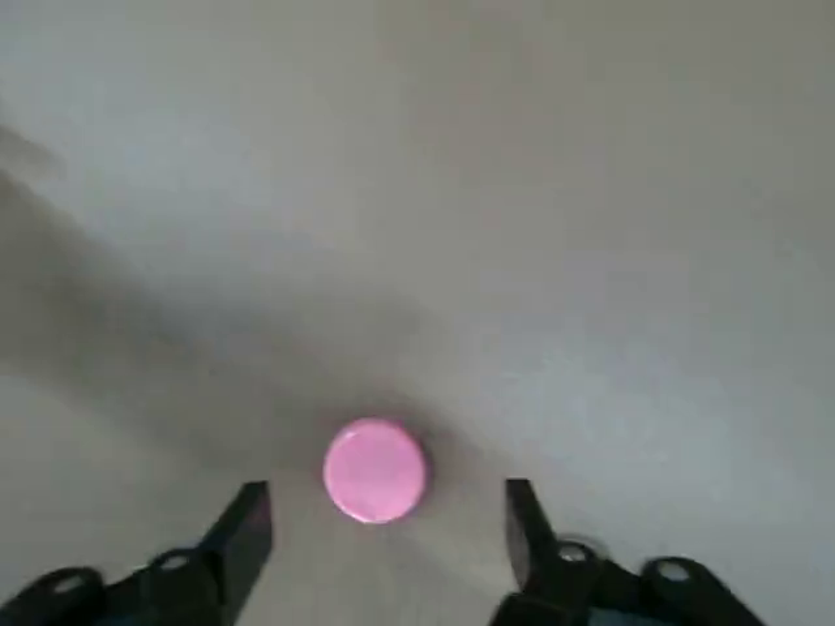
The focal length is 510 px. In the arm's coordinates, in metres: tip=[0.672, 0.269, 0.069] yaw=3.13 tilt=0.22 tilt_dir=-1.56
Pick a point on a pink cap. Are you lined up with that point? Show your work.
Pink cap: at (376, 470)
Where the gripper would land: (399, 461)
Offset right in the picture ≈ -0.010 m
Offset up in the picture ≈ -0.003 m
Picture right, in the arm's axes = (cos(yaw), sin(yaw)) = (cos(3.13), sin(3.13)) = (-1.000, 0.012)
Picture up, in the arm's axes = (-sin(yaw), cos(yaw)) = (-0.012, -1.000)
Move = offset right · picture right + offset up · picture up = -0.010 · (-1.000, 0.012) + (-0.003) · (-0.012, -1.000) = (0.010, 0.003) m
Goal = tip + move = (0.672, 0.269) + (0.010, 0.003) = (0.682, 0.272) m
Length of the move = √(0.010² + 0.003²) = 0.010 m
Lined up (within 0.02 m)? 0.010 < 0.02, so yes
